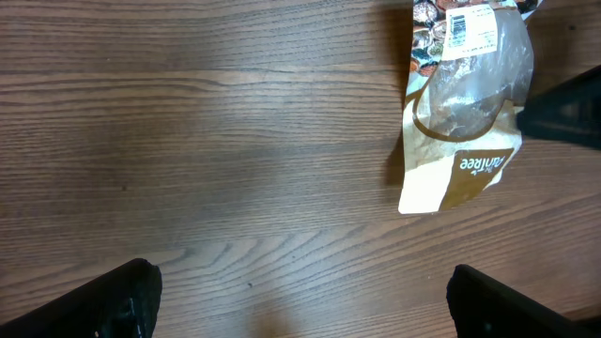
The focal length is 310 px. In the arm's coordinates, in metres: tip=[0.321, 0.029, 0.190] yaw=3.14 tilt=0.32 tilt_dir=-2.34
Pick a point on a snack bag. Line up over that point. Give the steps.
Snack bag: at (481, 144)
Going straight down, the gripper lands at: (253, 158)
Offset right in the image ≈ 0.226 m
Offset up in the image ≈ 0.013 m
Image right, in the arm's axes = (cos(yaw), sin(yaw)) = (cos(3.14), sin(3.14)) = (-1.000, 0.002)
Image up, in the arm's axes = (-sin(yaw), cos(yaw)) = (-0.002, -1.000)
Move = offset right · image right + offset up · image up = 0.226 · (-1.000, 0.002) + 0.013 · (-0.002, -1.000) = (-0.226, -0.013) m
Goal = tip + move = (0.321, 0.029) + (-0.226, -0.013) = (0.095, 0.016) m
Length of the move = √((-0.226)² + (-0.013)²) = 0.226 m
Lined up to begin with (within 0.02 m)? 0.226 ≥ 0.02, so no
